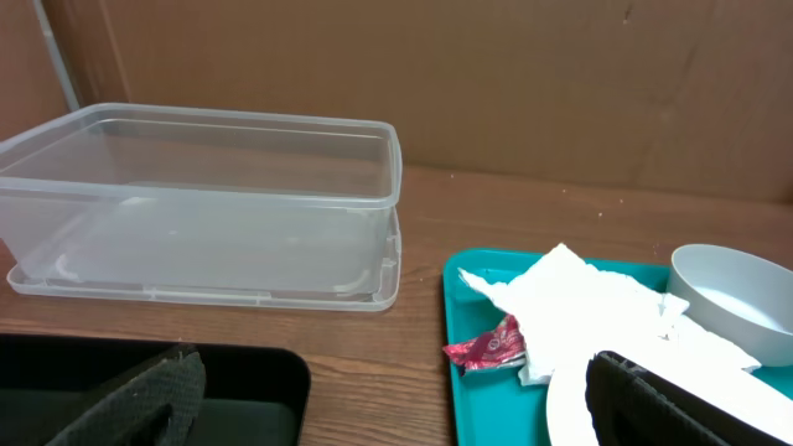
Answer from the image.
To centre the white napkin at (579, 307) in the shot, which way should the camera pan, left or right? right
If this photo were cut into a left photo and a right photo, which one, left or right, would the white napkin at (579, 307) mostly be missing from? left
